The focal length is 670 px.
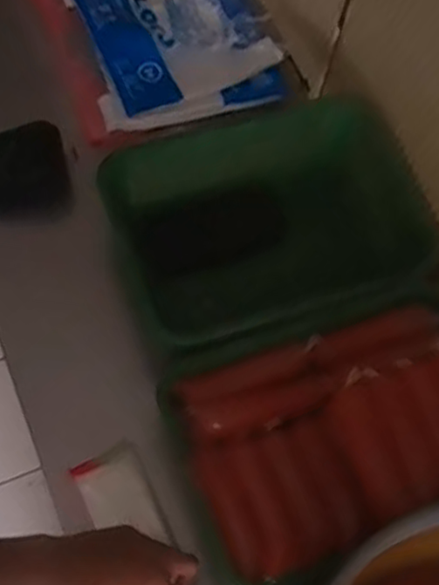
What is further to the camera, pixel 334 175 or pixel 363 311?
pixel 334 175

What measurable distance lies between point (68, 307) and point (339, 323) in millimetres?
331

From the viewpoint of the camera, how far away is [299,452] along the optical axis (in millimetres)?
673

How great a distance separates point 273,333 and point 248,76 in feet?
1.377

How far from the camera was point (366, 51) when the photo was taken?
3.047 ft

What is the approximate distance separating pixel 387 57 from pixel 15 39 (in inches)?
20.28

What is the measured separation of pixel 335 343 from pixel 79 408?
30.1 cm

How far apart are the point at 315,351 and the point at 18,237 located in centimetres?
40.4

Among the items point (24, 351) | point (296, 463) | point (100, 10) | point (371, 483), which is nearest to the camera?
point (371, 483)

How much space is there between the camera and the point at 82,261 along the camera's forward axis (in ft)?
2.801

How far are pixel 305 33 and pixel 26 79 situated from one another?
0.405 metres

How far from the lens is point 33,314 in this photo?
2.678 feet

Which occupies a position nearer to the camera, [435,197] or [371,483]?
[371,483]

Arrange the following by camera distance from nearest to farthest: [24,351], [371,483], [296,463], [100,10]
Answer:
[371,483]
[296,463]
[24,351]
[100,10]

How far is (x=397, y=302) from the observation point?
2.407ft

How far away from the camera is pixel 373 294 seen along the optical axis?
0.741m

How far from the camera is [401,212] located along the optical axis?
81.1cm

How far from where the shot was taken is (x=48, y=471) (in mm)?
695

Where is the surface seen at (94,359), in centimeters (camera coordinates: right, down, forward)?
(-15.1, 8.6, 80.6)

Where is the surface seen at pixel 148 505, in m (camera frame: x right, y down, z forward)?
(-0.076, 0.230, 0.685)

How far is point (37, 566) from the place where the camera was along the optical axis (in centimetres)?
54.1

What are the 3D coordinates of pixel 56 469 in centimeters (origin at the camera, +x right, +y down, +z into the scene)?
(-17.6, 19.3, 69.7)
